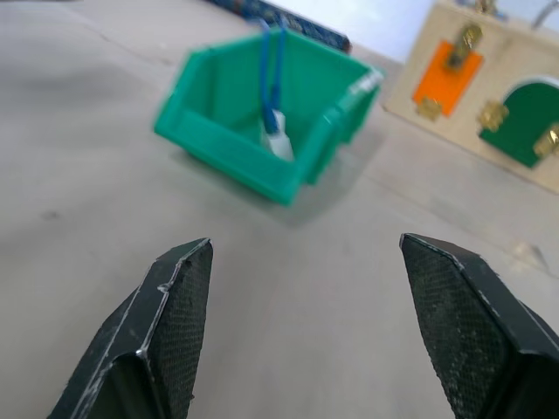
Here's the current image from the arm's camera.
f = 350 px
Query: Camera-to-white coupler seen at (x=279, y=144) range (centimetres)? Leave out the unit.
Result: 26.9
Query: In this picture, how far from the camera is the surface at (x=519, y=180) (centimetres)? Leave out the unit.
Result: 37.5
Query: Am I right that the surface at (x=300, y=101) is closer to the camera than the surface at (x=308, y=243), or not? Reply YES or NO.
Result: NO
